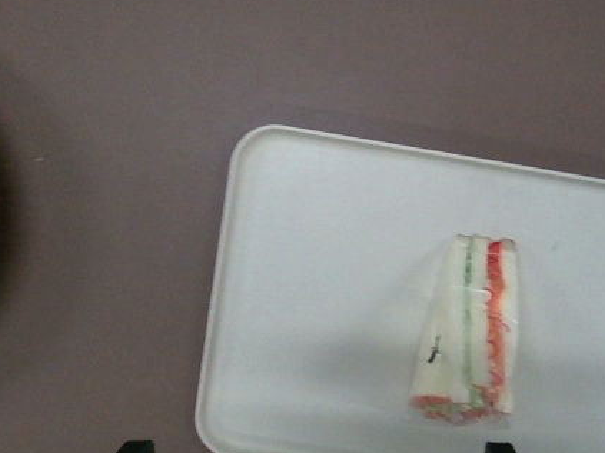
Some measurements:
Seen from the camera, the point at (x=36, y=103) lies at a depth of 464 mm.
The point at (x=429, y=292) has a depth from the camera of 423 mm.
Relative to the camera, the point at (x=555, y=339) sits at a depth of 410 mm.
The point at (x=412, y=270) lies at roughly 425 mm from the camera.
